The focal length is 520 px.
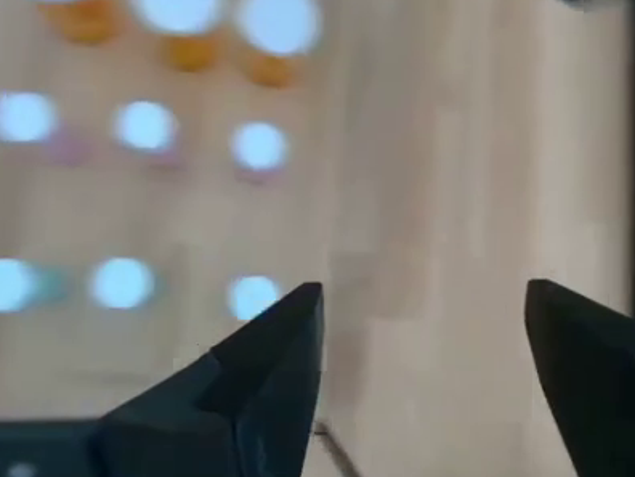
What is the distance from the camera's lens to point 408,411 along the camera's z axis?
0.402 m

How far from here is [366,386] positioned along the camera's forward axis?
399mm

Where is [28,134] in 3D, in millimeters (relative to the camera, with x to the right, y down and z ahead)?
(-148, -54, 283)

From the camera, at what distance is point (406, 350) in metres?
0.406

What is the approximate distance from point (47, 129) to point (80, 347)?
0.132 meters

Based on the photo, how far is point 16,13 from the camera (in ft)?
1.281

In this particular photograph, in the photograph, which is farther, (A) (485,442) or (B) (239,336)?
(A) (485,442)

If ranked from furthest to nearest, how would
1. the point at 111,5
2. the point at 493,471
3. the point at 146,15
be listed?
1. the point at 493,471
2. the point at 111,5
3. the point at 146,15

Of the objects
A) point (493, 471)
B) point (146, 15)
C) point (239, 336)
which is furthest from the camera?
point (493, 471)

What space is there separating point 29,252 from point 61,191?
0.041 meters

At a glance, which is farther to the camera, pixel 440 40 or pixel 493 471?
pixel 440 40

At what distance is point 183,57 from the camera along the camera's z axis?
1.123 ft

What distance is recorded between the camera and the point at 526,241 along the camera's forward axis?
42.9cm

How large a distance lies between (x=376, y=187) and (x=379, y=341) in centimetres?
12.1

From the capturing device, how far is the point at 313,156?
36.7 cm

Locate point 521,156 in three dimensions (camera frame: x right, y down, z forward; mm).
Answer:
(179, -72, 437)

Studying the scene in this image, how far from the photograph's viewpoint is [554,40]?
0.453 meters

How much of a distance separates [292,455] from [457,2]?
0.448 meters

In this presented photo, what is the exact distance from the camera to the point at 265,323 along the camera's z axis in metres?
0.087

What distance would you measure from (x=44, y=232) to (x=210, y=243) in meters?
0.098

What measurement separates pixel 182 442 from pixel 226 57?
350 mm

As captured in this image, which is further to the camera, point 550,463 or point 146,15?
point 550,463

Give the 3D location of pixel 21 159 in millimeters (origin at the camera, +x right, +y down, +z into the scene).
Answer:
(-203, -55, 382)
